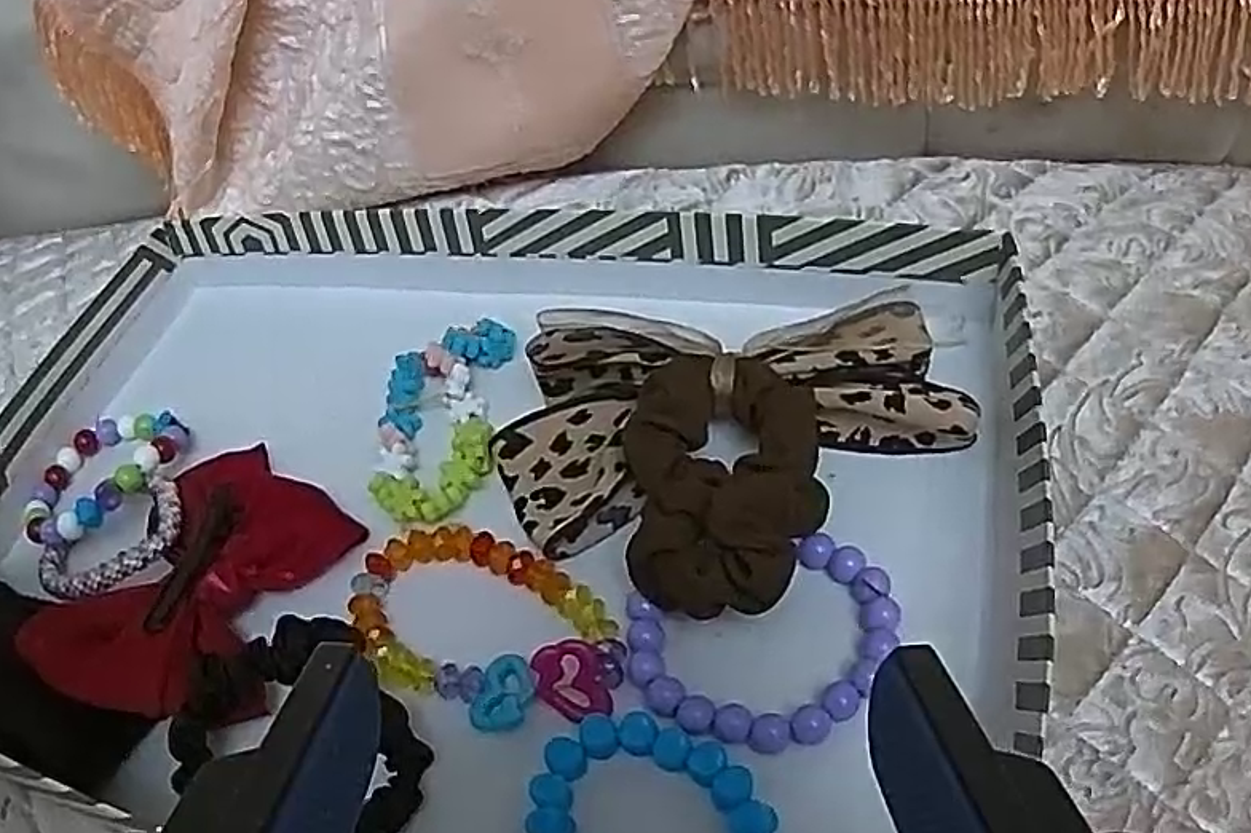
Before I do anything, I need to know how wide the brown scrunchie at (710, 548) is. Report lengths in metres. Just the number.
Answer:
0.047
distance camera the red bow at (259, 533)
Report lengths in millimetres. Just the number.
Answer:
274
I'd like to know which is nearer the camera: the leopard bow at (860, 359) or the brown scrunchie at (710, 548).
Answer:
brown scrunchie
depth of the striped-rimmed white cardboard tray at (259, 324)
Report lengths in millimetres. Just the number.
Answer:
371
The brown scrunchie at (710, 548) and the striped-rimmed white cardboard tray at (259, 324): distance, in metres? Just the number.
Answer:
0.223
